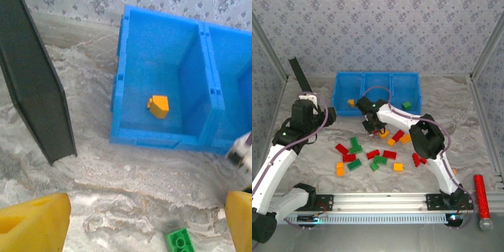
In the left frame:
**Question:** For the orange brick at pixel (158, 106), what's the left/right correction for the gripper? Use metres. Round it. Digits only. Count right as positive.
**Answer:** 0.02

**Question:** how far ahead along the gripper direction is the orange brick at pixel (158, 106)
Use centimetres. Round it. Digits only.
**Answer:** 29

